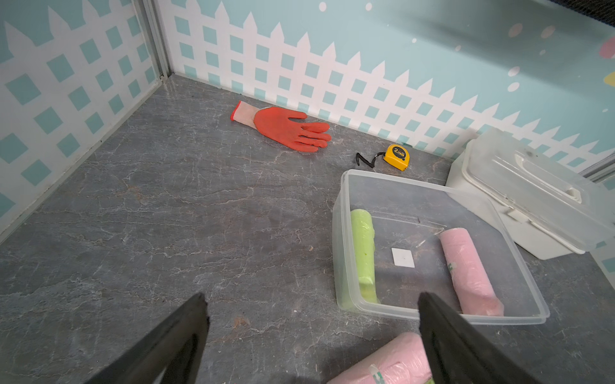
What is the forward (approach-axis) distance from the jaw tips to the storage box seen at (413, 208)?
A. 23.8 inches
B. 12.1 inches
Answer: B
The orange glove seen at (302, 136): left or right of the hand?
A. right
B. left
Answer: B
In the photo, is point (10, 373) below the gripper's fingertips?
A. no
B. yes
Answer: B
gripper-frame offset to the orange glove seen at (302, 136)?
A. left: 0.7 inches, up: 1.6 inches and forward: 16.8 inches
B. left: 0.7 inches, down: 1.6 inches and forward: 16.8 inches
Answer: B
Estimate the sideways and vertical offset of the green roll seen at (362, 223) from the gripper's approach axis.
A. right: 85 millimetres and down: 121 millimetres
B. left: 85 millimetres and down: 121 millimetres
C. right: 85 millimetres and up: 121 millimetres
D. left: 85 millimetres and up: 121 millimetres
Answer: A
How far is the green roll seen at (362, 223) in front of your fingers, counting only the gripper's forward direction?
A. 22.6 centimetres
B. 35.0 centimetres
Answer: A
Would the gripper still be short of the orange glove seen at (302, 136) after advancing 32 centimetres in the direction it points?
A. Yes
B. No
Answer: A
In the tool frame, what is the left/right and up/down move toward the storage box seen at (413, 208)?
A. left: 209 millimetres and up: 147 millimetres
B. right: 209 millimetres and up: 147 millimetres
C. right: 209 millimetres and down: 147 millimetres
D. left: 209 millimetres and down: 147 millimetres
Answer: C
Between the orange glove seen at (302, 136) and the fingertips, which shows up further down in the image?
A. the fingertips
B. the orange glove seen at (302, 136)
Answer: A
